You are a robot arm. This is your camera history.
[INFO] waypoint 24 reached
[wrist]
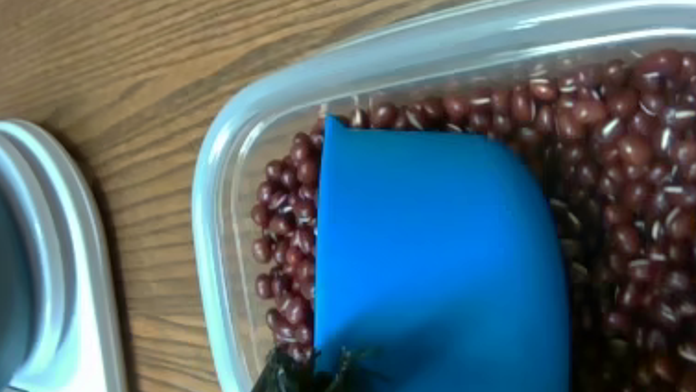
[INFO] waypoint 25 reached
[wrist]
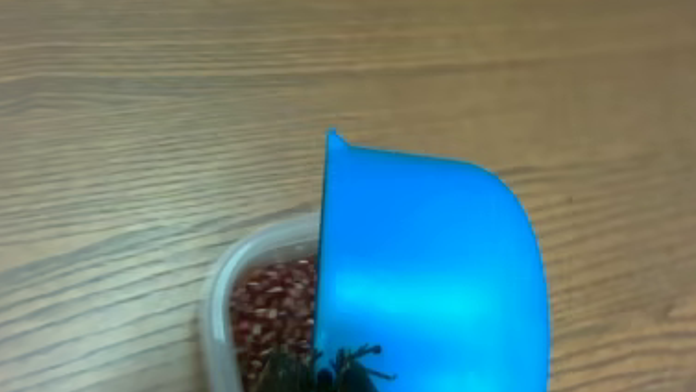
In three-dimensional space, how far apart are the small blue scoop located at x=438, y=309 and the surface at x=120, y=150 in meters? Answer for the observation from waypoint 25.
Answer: 0.293 meters
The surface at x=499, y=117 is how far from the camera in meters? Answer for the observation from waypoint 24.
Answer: 0.145 meters
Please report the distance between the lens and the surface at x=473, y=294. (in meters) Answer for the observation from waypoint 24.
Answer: 0.107 meters
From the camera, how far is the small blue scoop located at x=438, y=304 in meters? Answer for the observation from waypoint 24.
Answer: 0.105 meters
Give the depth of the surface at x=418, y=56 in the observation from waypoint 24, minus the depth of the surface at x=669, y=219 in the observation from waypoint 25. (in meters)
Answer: -0.340 meters
